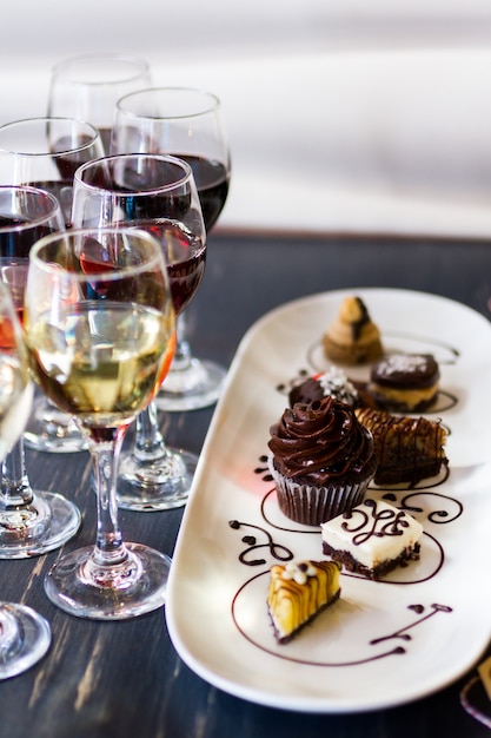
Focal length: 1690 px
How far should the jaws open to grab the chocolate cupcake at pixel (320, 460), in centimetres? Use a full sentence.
From the image, the width of the chocolate cupcake at pixel (320, 460) is estimated at 4.9 cm.
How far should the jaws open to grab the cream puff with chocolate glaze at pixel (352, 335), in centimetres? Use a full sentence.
From the image, the width of the cream puff with chocolate glaze at pixel (352, 335) is estimated at 3.8 cm.
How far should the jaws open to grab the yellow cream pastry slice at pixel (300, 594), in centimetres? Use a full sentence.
From the image, the width of the yellow cream pastry slice at pixel (300, 594) is estimated at 2.7 cm.
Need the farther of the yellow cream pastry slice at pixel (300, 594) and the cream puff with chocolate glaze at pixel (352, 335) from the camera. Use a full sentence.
Of the two, the yellow cream pastry slice at pixel (300, 594) and the cream puff with chocolate glaze at pixel (352, 335), the farther is the cream puff with chocolate glaze.
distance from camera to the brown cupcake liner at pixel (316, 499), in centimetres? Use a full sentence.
Along the camera's viewing axis, the brown cupcake liner at pixel (316, 499) is 77.4 cm out.
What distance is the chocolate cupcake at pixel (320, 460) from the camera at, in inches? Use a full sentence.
The distance between the lens and the chocolate cupcake at pixel (320, 460) is 30.4 in.
